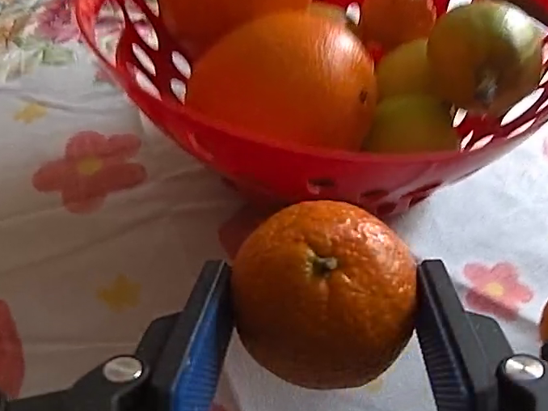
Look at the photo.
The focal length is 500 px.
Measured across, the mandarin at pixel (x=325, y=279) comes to 4.1 cm.
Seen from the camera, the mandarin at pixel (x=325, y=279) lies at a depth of 9.9 cm.
